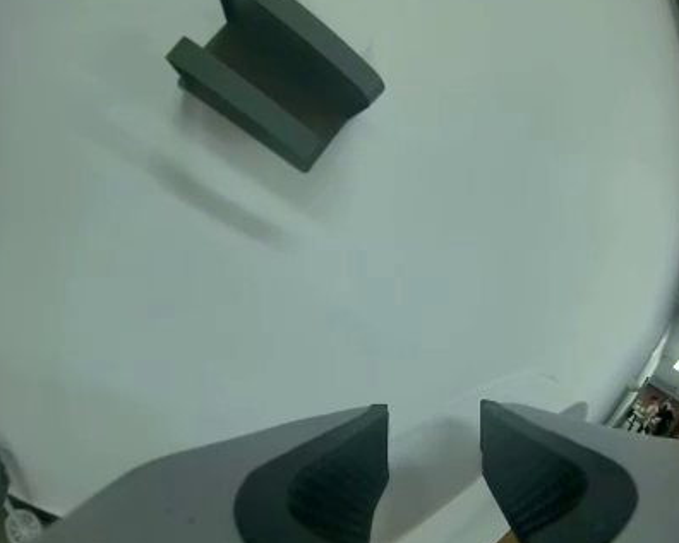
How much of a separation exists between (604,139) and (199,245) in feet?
2.548

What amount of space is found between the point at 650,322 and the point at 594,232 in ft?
6.464

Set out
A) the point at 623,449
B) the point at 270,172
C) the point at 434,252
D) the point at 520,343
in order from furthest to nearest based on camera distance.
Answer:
the point at 520,343 > the point at 434,252 > the point at 270,172 > the point at 623,449

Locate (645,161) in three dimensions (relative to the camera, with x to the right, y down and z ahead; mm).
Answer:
(917, -381, 406)

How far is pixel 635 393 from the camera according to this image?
5.173 ft

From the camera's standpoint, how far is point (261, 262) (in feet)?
1.021

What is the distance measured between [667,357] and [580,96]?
4.976 metres

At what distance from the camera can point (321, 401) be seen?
40.4 cm

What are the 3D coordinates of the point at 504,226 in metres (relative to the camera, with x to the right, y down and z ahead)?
(0.272, -0.079, 0.371)

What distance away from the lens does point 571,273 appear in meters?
0.474

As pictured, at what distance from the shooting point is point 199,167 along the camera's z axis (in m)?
0.263

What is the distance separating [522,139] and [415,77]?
0.206 metres

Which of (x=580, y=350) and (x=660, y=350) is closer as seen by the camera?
(x=580, y=350)

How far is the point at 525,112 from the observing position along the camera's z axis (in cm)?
29.9

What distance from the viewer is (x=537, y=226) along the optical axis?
38.9 centimetres

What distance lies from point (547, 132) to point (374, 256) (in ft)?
1.233

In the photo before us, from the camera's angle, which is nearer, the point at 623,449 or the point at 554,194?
the point at 623,449

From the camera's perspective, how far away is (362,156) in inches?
11.52

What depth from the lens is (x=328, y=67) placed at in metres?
0.183

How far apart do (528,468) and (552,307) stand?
0.656 metres

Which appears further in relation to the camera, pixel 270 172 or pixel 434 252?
pixel 434 252

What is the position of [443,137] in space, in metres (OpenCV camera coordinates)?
(0.125, -0.179, 0.299)

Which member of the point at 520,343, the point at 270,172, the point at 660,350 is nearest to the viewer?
the point at 270,172
